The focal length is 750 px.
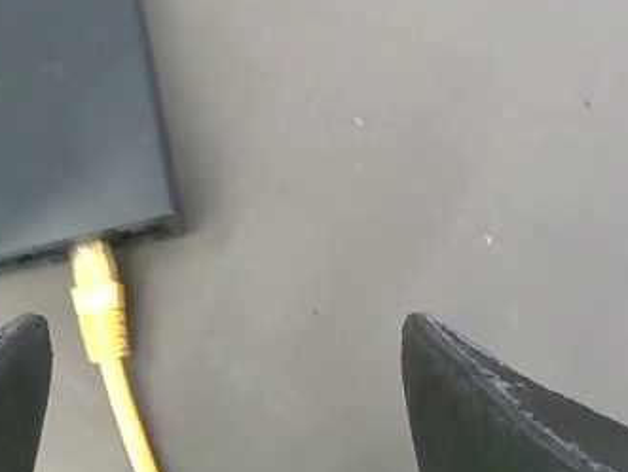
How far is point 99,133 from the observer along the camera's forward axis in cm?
21.3

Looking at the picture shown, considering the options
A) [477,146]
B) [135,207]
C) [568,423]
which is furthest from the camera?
[477,146]

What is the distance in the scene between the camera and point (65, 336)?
223 millimetres

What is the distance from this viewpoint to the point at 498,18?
9.80 inches

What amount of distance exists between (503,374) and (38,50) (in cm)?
17.4

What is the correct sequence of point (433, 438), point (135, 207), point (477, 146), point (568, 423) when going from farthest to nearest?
point (477, 146) > point (135, 207) > point (433, 438) > point (568, 423)

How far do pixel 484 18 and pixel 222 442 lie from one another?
0.522 ft

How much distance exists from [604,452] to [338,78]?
178 millimetres

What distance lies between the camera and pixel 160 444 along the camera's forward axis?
0.703ft

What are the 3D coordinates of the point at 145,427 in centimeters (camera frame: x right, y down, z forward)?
(-5.0, 5.6, 21.5)

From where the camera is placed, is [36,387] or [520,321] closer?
[36,387]

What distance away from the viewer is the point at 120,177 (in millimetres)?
210

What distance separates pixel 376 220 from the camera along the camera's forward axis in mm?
231

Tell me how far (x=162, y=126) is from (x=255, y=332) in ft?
0.22

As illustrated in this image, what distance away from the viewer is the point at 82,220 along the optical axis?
20.7cm

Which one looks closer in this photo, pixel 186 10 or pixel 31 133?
pixel 31 133

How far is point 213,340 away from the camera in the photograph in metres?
0.22

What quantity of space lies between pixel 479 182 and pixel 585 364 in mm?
61

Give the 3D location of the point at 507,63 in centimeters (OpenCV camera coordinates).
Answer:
(6.2, -5.5, 24.4)

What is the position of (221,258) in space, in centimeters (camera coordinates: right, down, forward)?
(-2.9, 0.7, 22.9)

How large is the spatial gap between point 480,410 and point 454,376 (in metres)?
0.01

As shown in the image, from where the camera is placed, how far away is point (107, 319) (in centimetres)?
21.0

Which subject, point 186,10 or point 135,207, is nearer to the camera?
point 135,207
